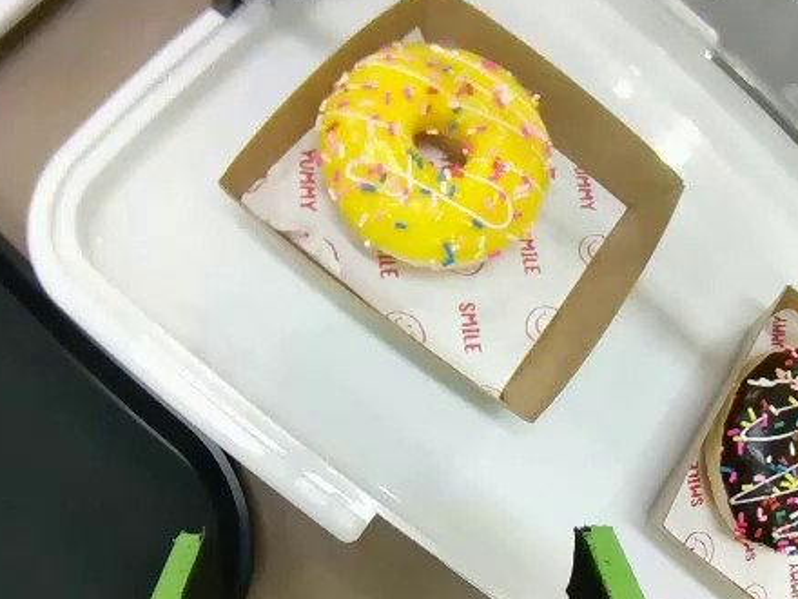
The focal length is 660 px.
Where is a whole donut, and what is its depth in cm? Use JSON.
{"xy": [789, 505], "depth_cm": 24.4}
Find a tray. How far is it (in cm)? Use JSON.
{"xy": [258, 354], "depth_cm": 24.1}
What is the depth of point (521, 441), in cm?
25.9
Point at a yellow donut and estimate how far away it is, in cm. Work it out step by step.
Location: (434, 215)
Opposite edges: (321, 156), (550, 156)
Apparent size = 550 - 321 = 229 px
Physical size: about 8.8 cm
Depth = focal length * physical size / apparent size = 660 * 8.8 / 229 = 25.4 cm
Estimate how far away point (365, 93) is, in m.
0.23
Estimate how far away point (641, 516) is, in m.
0.26
